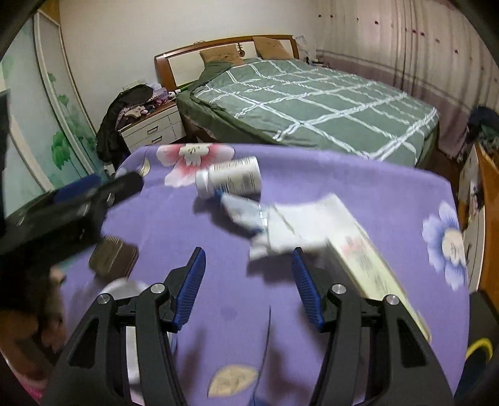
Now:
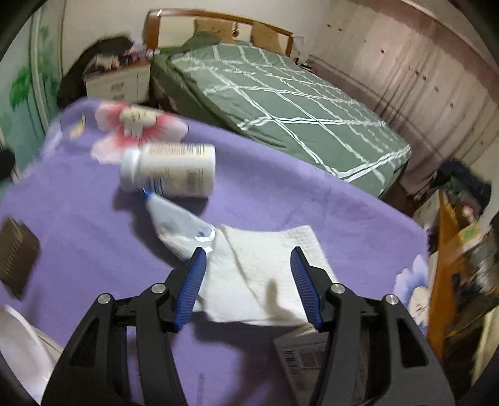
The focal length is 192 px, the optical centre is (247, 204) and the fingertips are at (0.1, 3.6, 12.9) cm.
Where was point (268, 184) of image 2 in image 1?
[299, 173]
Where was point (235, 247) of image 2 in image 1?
[283, 215]
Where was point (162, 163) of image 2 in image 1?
[225, 174]
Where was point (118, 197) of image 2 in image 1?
[197, 204]
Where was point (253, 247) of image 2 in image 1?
[295, 213]
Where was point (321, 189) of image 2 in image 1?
[339, 167]
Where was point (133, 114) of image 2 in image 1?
[190, 149]
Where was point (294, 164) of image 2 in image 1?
[315, 154]
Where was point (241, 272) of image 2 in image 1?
[290, 229]
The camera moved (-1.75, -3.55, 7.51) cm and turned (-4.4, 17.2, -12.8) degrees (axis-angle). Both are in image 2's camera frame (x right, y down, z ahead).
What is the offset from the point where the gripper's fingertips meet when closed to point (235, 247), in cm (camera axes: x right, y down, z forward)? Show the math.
Match in image 1: (283, 215)
Lens distortion: small
Without the rotation = (283, 215) rotated by (4.4, -17.2, 12.8) degrees = (224, 201)
Parallax in y = 201 - 247 = -46 px
Pixels from centre = 201 - 204 = -3 px
Depth = (focal length · move down - pixels from centre · move ahead) / parallax = (192 · (-3.55) - (-3) · 7.51) / (-46) = (-681.6 - (-22.53)) / (-46) = -659.07 / (-46) = 14.3 cm
Right of the camera = (x - centre x) · depth / focal length = (235 - 247) · 14.3 / 192 = -0.9 cm
Down from the camera = (y - centre y) · depth / focal length = (247 - 204) · 14.3 / 192 = 3.2 cm
From the fingertips = (right, down, depth) - fingertips = (-0.9, 3.2, 14.3) - (0.1, 3.6, 12.9) = (-1.0, -0.4, 1.4) cm
Would closing now pinch that exact spot? maybe
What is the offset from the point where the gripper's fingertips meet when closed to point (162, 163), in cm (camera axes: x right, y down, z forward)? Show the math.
Match in image 1: (225, 174)
Lens distortion: too large to triangulate
Depth ≈ 14.1 cm
Right of the camera ≈ -6.8 cm
Down from the camera ≈ -3.3 cm
From the fingertips = (right, down, depth) - fingertips = (-6.8, -3.3, 14.1) - (0.1, 3.6, 12.9) = (-6.9, -6.9, 1.2) cm
Would closing now pinch that exact spot? no
